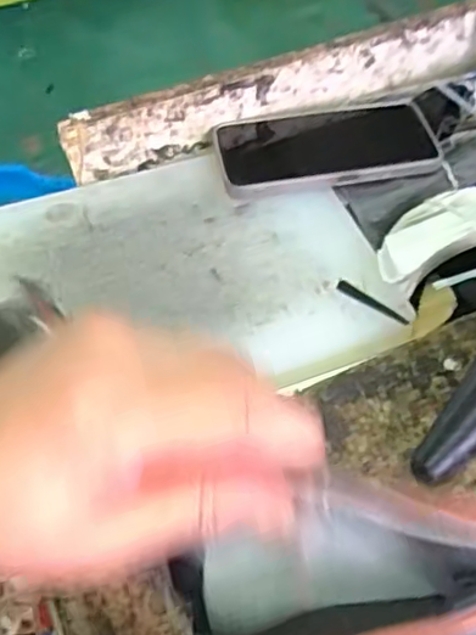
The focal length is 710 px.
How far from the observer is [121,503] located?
0.192 meters

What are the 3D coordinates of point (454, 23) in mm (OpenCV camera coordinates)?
(180, -244, 560)

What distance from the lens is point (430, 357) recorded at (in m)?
0.424

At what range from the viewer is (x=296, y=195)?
1.648ft

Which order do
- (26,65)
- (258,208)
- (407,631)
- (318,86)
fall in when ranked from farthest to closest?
1. (26,65)
2. (318,86)
3. (258,208)
4. (407,631)

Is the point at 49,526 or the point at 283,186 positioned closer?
the point at 49,526

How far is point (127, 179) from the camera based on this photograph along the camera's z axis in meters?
0.522

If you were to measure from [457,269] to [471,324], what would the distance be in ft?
0.124

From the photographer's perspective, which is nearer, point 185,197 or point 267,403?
point 267,403

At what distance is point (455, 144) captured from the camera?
54.2 cm

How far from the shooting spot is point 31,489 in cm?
18.9

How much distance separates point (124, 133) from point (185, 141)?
0.051 metres

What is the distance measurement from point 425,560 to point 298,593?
4.2cm

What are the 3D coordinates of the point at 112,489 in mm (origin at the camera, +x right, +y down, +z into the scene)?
(-32, 44, 189)

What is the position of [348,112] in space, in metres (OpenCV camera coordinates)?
(0.092, -0.171, 0.571)

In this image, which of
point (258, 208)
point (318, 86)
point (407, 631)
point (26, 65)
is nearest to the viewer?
point (407, 631)

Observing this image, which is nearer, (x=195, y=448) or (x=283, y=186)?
(x=195, y=448)

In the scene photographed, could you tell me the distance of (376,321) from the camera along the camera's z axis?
1.451ft

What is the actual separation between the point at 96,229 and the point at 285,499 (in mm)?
334

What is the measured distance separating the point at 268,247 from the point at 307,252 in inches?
1.05

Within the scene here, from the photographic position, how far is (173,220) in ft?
1.617

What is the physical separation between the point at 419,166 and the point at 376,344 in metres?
0.157

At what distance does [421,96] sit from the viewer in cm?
56.0
